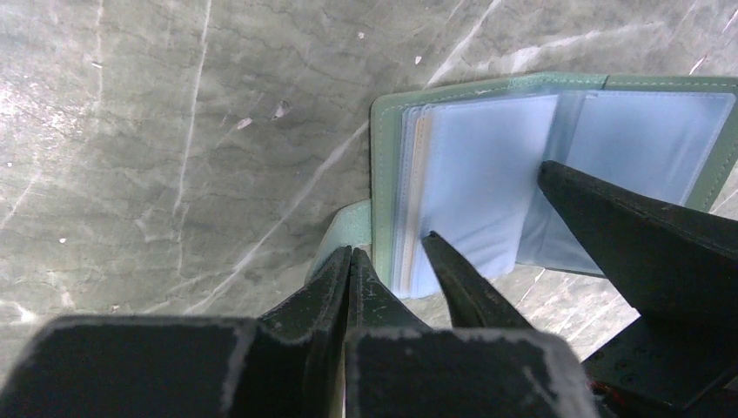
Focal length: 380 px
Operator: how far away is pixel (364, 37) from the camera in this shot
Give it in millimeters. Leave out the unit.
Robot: 118
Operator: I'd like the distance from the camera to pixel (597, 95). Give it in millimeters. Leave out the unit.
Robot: 150
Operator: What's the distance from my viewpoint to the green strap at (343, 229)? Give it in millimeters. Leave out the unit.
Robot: 150
